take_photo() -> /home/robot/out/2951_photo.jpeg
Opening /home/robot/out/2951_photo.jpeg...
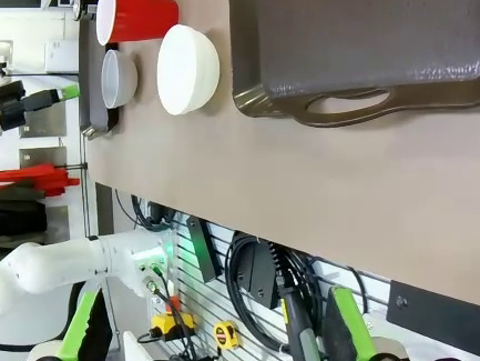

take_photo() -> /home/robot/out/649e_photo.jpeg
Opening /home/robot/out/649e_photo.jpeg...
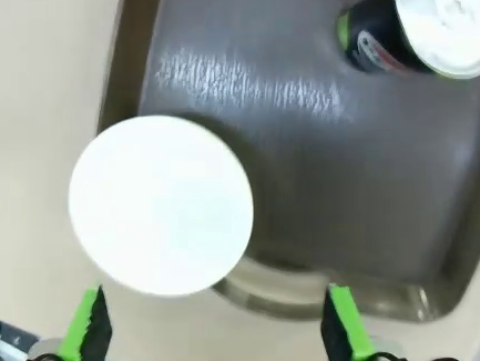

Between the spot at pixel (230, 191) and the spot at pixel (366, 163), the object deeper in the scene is the spot at pixel (366, 163).
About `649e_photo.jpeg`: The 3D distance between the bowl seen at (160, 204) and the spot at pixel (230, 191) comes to 4.2 centimetres.
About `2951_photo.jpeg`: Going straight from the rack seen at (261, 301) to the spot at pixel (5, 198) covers 391.6 centimetres.
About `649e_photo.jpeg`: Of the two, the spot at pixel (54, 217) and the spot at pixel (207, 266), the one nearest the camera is the spot at pixel (207, 266).
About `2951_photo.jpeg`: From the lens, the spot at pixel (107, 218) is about 421.7 centimetres away.
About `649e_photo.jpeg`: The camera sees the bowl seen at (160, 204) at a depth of 23.3 centimetres.
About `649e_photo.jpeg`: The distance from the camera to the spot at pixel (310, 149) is 26.9 centimetres.
